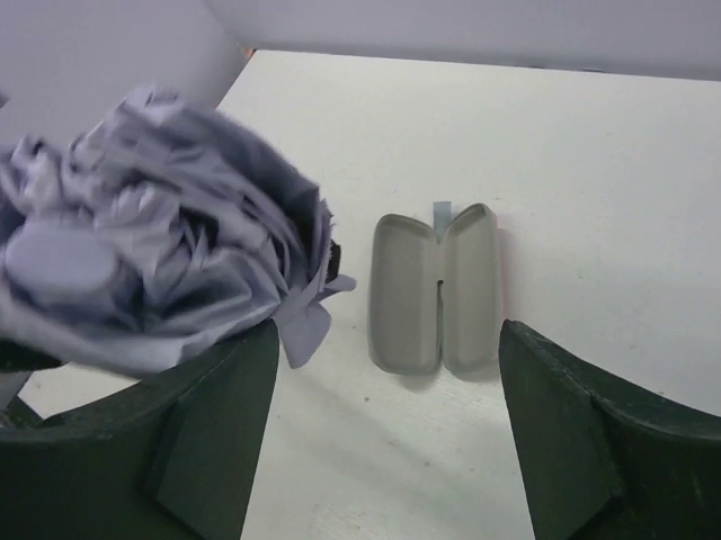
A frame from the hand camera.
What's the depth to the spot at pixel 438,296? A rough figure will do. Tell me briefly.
The depth of the spot at pixel 438,296 is 54 centimetres.
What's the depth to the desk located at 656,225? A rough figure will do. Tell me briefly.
The depth of the desk located at 656,225 is 47 centimetres.
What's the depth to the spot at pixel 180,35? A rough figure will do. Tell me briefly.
The depth of the spot at pixel 180,35 is 87 centimetres.
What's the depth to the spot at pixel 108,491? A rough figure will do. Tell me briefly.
The depth of the spot at pixel 108,491 is 6 centimetres.
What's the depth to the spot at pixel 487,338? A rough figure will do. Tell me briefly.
The depth of the spot at pixel 487,338 is 50 centimetres.
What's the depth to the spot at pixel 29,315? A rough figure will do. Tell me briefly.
The depth of the spot at pixel 29,315 is 11 centimetres.
